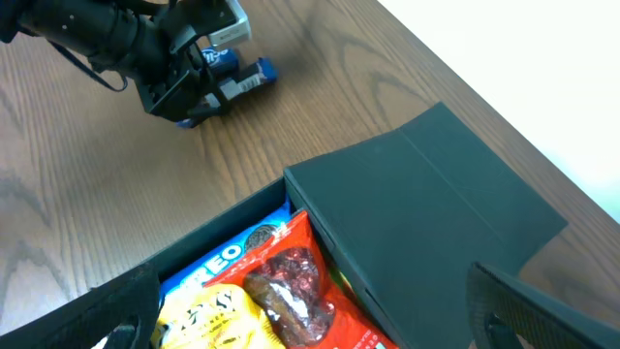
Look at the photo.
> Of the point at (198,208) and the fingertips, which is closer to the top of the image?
The point at (198,208) is nearer the top of the image than the fingertips.
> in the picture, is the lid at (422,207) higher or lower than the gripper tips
The lid at (422,207) is higher in the picture.
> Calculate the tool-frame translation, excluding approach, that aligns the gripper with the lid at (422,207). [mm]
To line the gripper up with the lid at (422,207) in its own frame, it should move 120 mm to the right and 99 mm down.
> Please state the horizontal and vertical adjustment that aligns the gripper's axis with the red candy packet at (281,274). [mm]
Shift 23 mm to the left and 118 mm down.
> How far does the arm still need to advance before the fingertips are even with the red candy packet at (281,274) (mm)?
134 mm ahead.
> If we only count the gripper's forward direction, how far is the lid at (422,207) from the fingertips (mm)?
213 mm or so.
